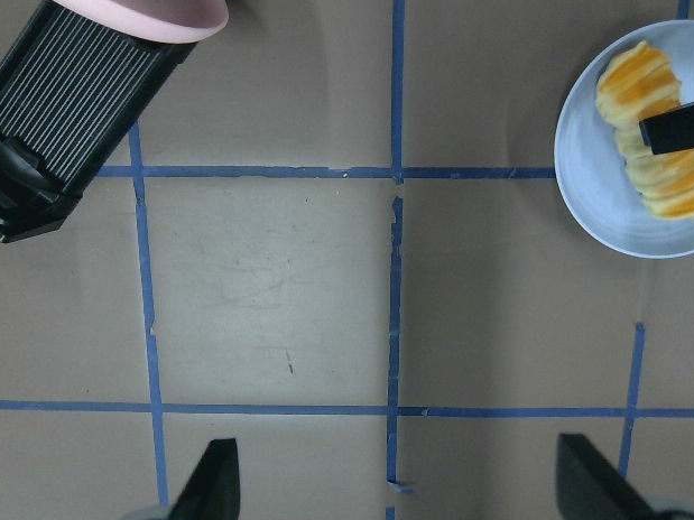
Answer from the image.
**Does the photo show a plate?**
yep

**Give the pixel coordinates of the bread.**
(637,90)

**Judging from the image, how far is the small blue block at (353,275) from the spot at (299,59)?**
not found

